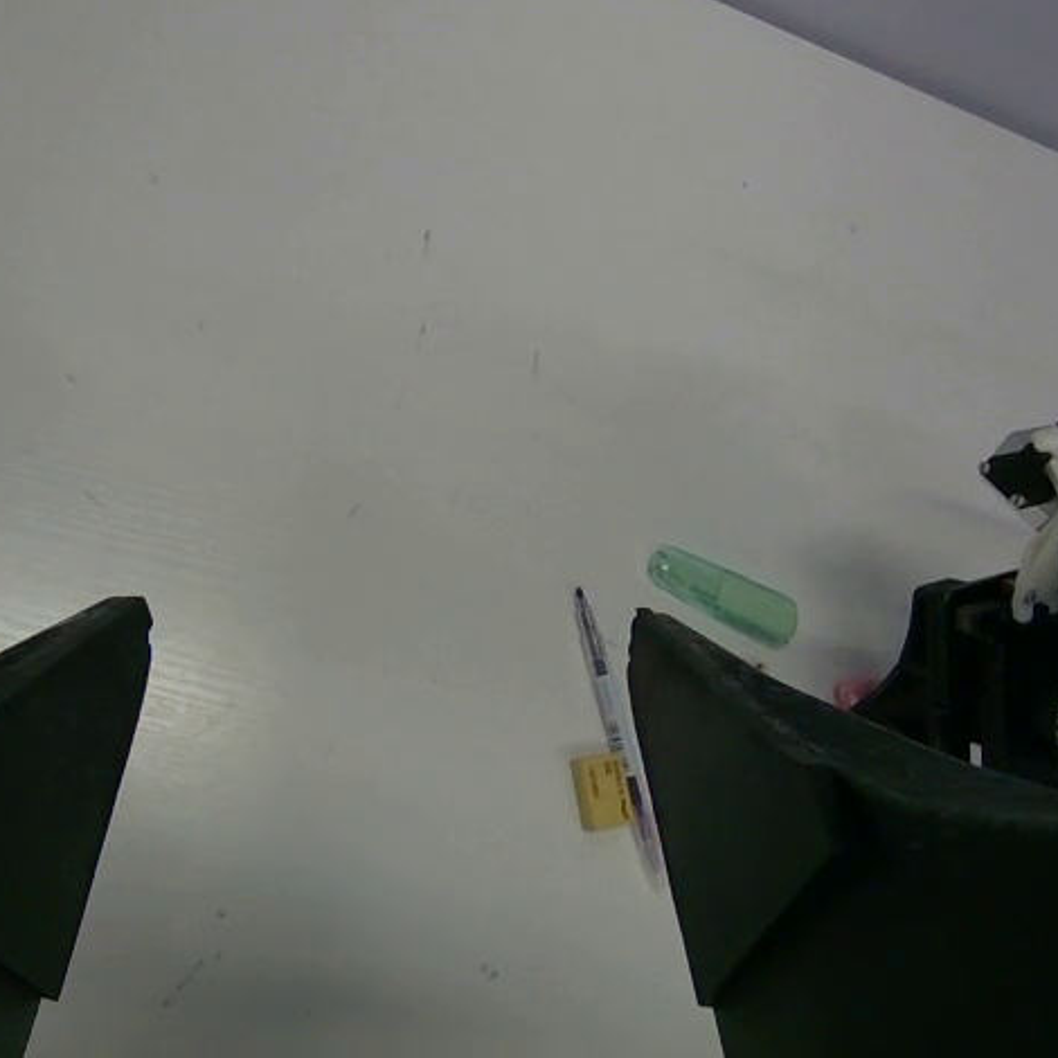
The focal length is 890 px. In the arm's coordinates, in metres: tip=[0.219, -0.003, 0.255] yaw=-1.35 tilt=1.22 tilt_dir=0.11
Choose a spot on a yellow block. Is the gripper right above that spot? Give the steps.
Yellow block: pixel (602, 788)
Where the gripper would land: (232, 740)
Gap right in the image ≈ 0.166 m
Gap up in the image ≈ -0.017 m
Image right, in the arm's axes = (cos(yaw), sin(yaw)) = (cos(-1.35), sin(-1.35)) = (0.219, -0.976)
Image up, in the arm's axes = (-sin(yaw), cos(yaw)) = (0.976, 0.219)
Move = gap right * image right + gap up * image up = 0.166 * (0.219, -0.976) + (-0.017) * (0.976, 0.219) = (0.020, -0.166) m
Goal = tip + move = (0.219, -0.003) + (0.020, -0.166) = (0.239, -0.169) m
Length of the move = sqrt(0.020^2 + (-0.166)^2) = 0.167 m
Lined up (within 0.02 m)? 0.167 >= 0.02, so no
